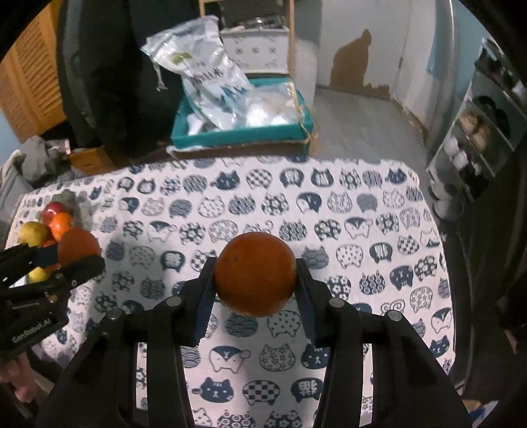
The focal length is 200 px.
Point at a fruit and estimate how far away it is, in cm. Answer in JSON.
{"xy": [255, 272], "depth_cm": 8.9}
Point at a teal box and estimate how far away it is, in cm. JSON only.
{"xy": [291, 132], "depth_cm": 45.2}
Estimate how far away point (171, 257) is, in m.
0.273
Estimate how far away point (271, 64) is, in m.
0.547
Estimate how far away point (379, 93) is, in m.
1.236
